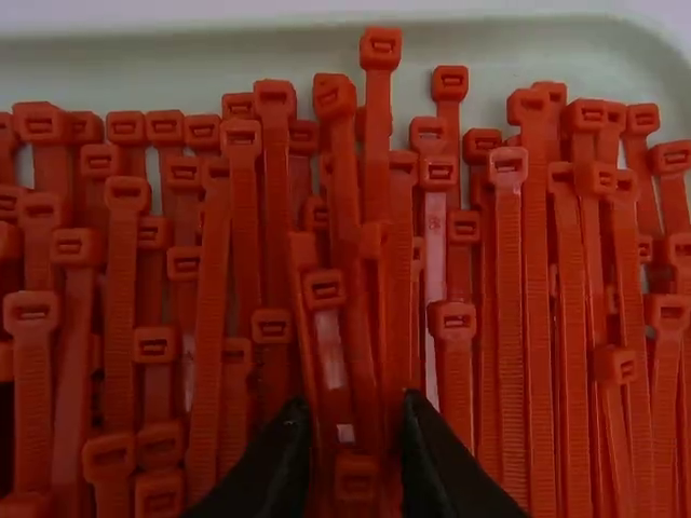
Q: Checking: how far is pixel (x=377, y=178) from my camera right now (mm)? Tell me briefly.
A: Depth: 99 mm.
Q: Tell me the distance from the viewpoint to pixel (x=606, y=486). [mm] Tell me briefly.
A: Somewhere near 99 mm.
Q: From the camera, how far is pixel (x=294, y=351) (mm)? Tell me briefly.
A: Approximately 95 mm.
Q: Tell me the distance between pixel (x=240, y=116) and pixel (x=377, y=178). [mm] Tell me briefly.
A: About 38 mm, straight-line.
Q: Let me know the depth of pixel (x=240, y=116). [mm] Tell me briefly.
A: Approximately 104 mm.
Q: what is distance between pixel (x=303, y=220) and pixel (x=121, y=417)
[mm] Tell me briefly.
A: Looks like 59 mm.
Q: Depth of pixel (x=303, y=220) from the viewer (mm)? Tell me briefly.
A: Looks like 99 mm.
